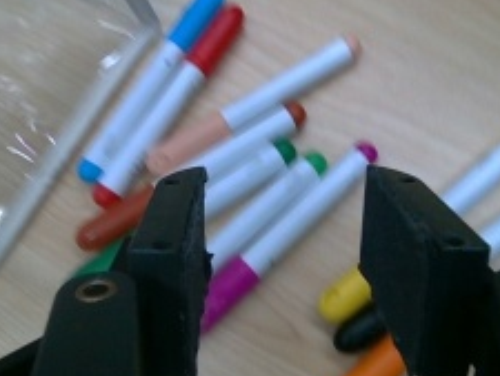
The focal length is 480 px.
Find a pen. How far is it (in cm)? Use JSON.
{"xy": [336, 54], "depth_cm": 26.6}
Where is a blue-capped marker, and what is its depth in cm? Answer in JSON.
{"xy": [201, 12], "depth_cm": 27.6}
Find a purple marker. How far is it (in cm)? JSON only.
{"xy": [236, 279], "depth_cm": 23.2}
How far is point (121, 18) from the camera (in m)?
0.29
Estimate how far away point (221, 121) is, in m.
0.26
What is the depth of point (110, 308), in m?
0.07
